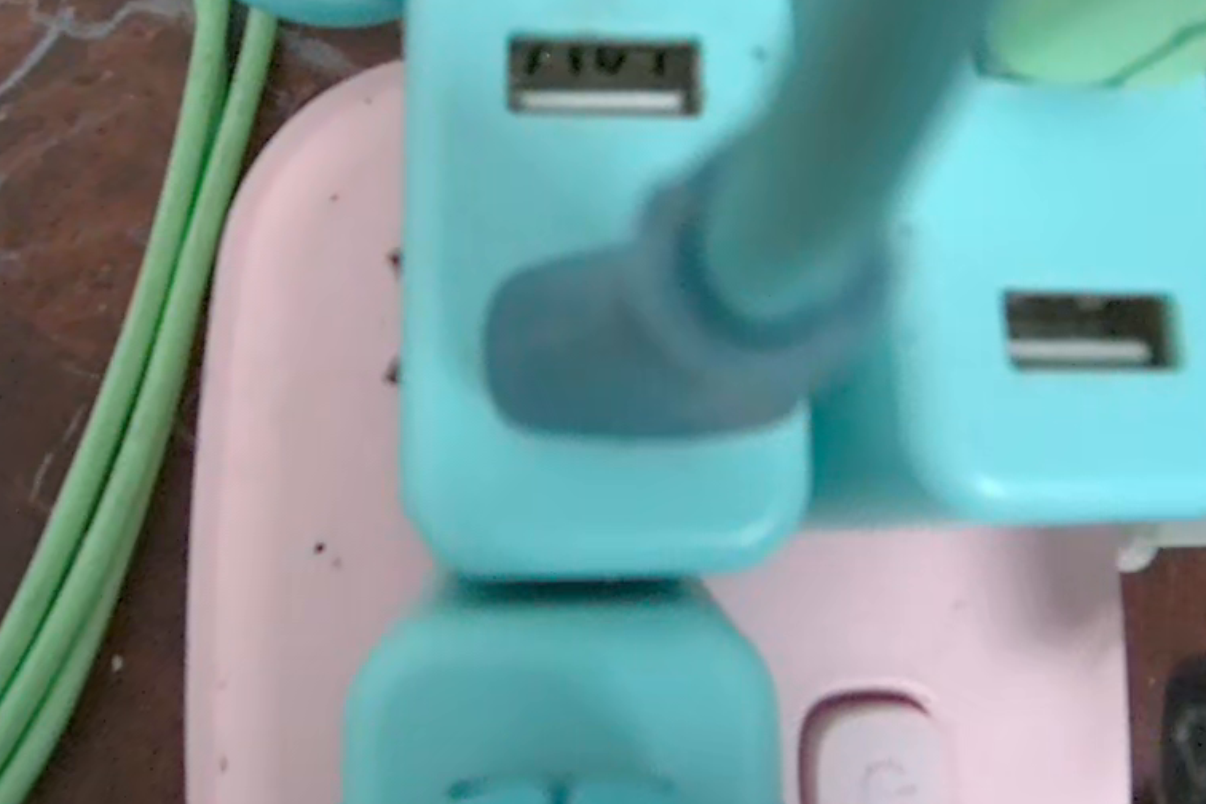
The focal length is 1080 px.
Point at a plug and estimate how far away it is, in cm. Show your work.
Position in the image: (1048, 396)
Edge pixels: (1037, 83), (1037, 525)
Span in pixels = 525 - 83 = 442 px
Real span: about 2.7 cm
Distance = focal length * real span / span in pixels = 1080 * 2.7 / 442 = 6.6 cm
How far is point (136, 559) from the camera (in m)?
0.13
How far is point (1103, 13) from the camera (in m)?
0.06
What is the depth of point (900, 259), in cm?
6.7
